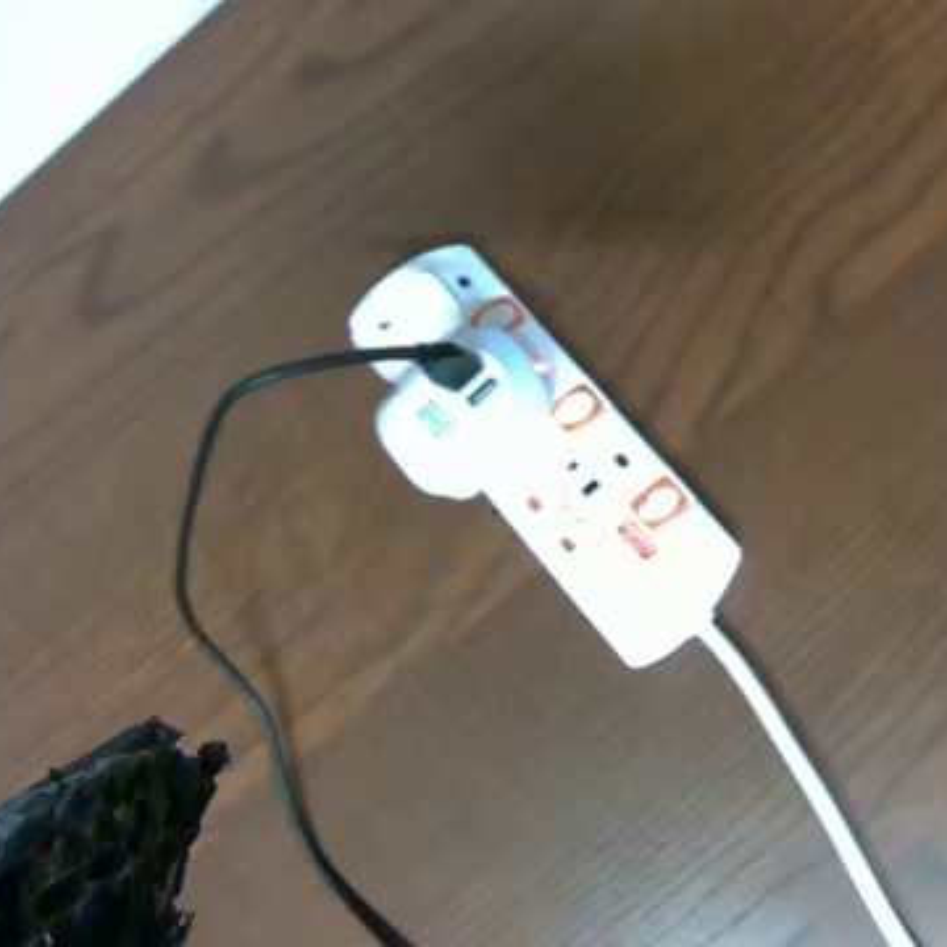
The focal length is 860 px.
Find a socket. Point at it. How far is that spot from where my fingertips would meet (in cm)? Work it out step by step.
Where the fingertips would meet: at (587, 783), depth ≈ 9.5 cm
Socket: at (601, 509), depth ≈ 35.5 cm
Forward = object depth − fingertip depth = 35.5 − 9.5 = 26.0 cm
Right of the fingertips ≈ 0.5 cm
Down from the fingertips ≈ -1.9 cm
Total distance = √(forward² + right² + down²) = √(26.0² + 0.5² + (-1.9)²) = 26.1 cm
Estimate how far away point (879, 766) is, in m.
0.343
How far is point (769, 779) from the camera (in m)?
0.350
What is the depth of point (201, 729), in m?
0.400
